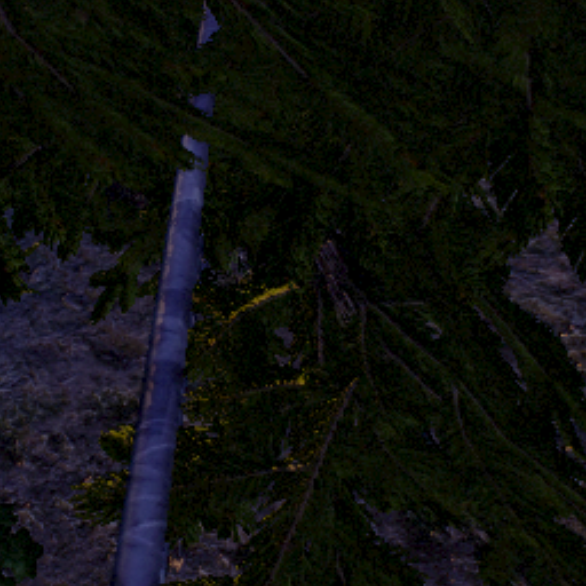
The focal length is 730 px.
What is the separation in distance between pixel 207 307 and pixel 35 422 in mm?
1981

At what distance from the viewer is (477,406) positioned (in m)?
1.60

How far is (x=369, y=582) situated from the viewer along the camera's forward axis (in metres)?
1.18

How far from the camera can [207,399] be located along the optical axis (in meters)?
1.33

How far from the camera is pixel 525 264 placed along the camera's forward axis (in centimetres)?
441

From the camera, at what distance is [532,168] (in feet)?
5.14

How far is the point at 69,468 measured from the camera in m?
2.96

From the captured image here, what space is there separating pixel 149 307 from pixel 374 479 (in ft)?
7.98

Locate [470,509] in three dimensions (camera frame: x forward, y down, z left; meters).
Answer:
(1.38, 0.40, -0.31)

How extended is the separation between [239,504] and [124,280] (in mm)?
1760

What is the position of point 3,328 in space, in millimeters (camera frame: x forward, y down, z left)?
(3327, 173, 1400)

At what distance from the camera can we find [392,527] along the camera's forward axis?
307cm

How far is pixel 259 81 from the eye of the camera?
3.36 feet

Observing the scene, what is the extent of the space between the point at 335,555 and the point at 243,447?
24cm

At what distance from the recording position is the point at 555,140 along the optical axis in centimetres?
158

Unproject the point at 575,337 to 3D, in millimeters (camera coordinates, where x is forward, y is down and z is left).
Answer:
(4060, 248, -1385)
